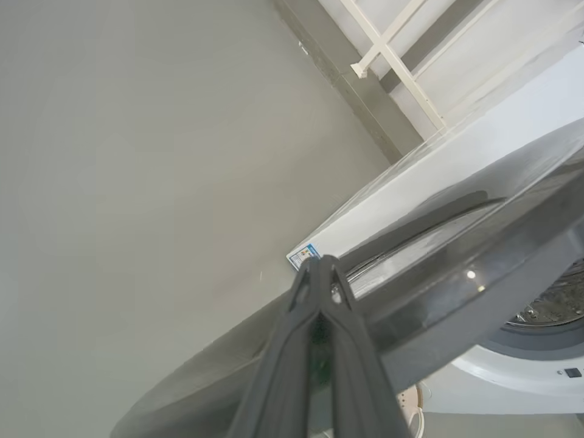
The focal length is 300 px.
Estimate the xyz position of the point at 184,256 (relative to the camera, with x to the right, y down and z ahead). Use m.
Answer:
(-0.247, 0.088, 0.717)

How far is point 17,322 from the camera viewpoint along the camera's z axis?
50.3 cm

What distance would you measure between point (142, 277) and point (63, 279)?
131 mm

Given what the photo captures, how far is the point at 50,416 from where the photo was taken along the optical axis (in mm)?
481

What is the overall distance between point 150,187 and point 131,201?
58 mm

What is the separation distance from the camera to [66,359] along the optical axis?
1.716ft

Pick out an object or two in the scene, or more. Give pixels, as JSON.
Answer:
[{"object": "door", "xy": [488, 243]}]

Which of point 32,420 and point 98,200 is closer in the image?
point 32,420

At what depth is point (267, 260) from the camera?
0.851 metres

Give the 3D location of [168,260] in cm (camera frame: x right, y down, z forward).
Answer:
(-27.3, 9.4, 69.2)

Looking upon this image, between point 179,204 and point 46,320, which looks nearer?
point 46,320

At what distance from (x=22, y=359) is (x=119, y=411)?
0.176m

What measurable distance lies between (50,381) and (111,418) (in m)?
0.117

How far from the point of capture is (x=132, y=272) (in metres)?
0.639

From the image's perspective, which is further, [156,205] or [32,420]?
[156,205]

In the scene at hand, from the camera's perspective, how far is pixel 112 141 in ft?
2.342

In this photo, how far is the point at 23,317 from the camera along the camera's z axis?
0.510m

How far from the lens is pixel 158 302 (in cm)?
64.6
